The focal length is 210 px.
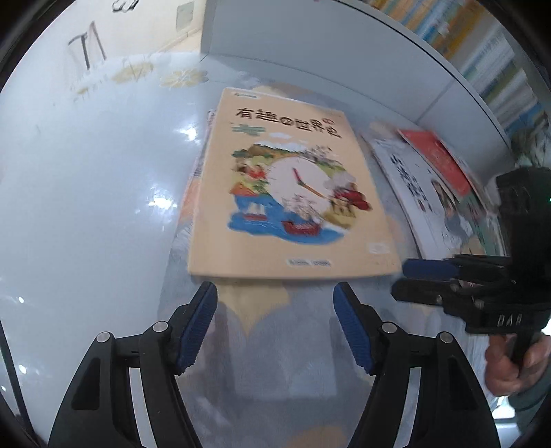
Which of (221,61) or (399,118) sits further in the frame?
(399,118)

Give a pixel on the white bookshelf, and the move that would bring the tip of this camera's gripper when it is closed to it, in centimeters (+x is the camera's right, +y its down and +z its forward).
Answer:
[344, 58], offset (13.2, -34.9, 14.5)

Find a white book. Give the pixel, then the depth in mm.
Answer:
(413, 186), 242 mm

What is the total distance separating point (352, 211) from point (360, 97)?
0.30 m

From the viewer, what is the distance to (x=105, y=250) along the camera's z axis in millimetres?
128

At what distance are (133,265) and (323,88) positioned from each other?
0.37 m

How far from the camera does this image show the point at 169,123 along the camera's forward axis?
0.19 m

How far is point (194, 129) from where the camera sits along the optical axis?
19.3cm

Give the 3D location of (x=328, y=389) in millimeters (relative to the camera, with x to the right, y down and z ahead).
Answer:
(43, 123, 126)

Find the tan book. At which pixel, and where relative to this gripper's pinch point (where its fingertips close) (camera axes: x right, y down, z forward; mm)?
(286, 193), offset (11, -65, 39)

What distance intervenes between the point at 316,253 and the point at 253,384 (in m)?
0.11

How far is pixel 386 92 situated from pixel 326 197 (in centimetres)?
35.0

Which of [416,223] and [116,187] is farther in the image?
[416,223]

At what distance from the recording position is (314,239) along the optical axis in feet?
0.52

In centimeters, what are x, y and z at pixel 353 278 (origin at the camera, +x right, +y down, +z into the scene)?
(6.8, 4.1, 16.6)

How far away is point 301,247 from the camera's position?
0.503 ft

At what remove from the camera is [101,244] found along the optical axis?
12.8cm

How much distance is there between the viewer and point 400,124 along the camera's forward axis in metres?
0.33

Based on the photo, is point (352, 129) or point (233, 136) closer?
point (233, 136)

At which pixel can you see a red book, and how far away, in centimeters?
[437, 158], 29.7 centimeters

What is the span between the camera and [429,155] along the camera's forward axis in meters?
0.29

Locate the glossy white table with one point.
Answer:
(86, 206)
